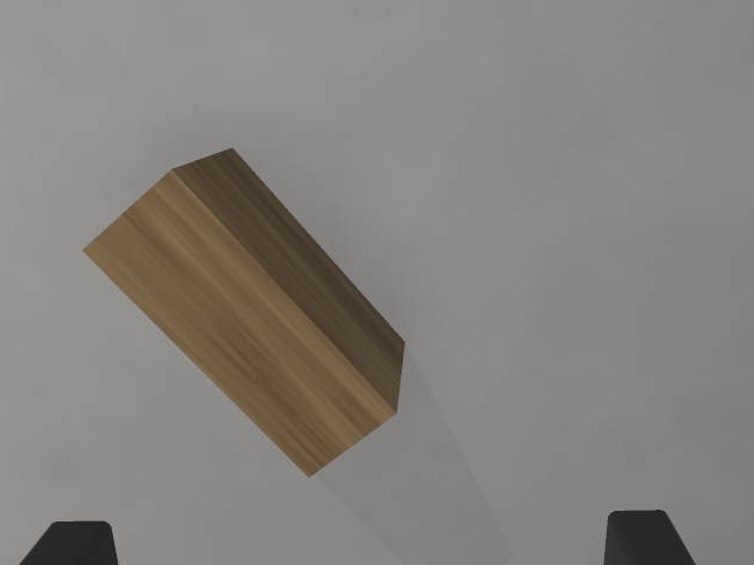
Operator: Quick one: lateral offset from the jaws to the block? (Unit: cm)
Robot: Left by 4.0 centimetres
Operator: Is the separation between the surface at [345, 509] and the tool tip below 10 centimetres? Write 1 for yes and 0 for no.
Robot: 0
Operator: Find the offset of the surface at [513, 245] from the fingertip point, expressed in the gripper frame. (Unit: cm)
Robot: Right by 4.9 centimetres; up by 1.5 centimetres; forward by 16.0 centimetres
